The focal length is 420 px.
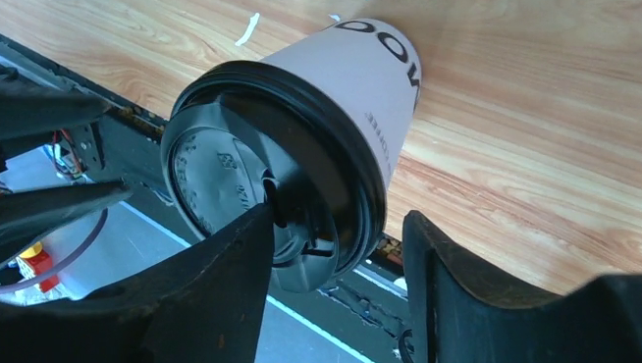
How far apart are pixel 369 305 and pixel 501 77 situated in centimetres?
22.4

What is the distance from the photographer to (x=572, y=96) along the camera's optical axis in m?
0.183

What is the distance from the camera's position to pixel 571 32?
171mm

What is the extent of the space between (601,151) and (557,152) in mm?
19

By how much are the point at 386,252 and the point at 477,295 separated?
26.7 centimetres

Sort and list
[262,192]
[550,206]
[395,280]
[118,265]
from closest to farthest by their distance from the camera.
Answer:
1. [262,192]
2. [550,206]
3. [395,280]
4. [118,265]

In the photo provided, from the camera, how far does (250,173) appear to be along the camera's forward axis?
142 millimetres

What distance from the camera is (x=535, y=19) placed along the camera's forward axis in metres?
0.177

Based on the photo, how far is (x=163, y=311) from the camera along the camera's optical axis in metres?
0.066

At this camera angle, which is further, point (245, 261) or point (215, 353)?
point (245, 261)

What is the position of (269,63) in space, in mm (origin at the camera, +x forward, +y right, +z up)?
(149, -18, 42)

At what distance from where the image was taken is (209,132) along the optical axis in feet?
0.467

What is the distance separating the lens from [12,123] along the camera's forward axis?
0.144 m

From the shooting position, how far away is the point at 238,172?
14.5cm

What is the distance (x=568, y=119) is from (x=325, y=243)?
137mm

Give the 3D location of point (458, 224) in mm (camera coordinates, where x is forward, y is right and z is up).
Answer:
(258, 86, -27)

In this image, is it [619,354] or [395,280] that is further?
[395,280]

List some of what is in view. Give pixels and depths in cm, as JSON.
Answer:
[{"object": "coffee cup", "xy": [364, 88], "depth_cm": 15.2}]
